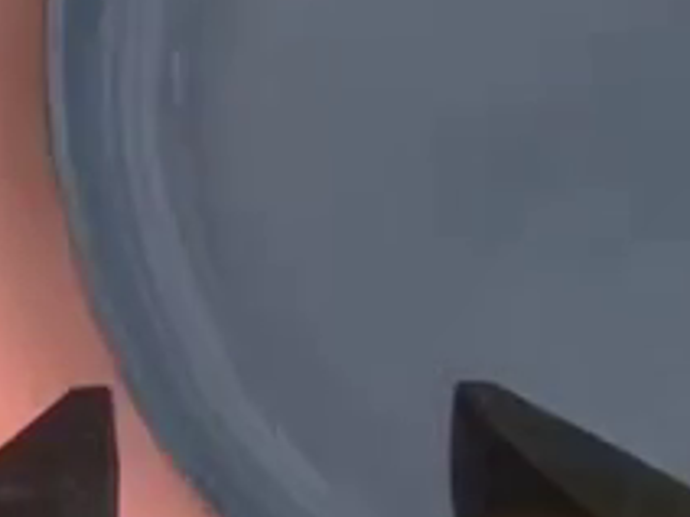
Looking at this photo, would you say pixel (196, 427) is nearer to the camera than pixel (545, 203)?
Yes.
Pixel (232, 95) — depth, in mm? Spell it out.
One hundred seventy-four millimetres.
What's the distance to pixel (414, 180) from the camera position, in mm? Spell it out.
One hundred eighty-five millimetres.
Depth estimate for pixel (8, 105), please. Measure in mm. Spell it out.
One hundred fifty-nine millimetres.
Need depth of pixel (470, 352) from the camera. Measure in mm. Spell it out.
One hundred eighty-four millimetres.
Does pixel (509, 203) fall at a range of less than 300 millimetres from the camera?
Yes.
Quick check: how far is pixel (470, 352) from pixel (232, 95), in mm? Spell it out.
Fifty-nine millimetres.
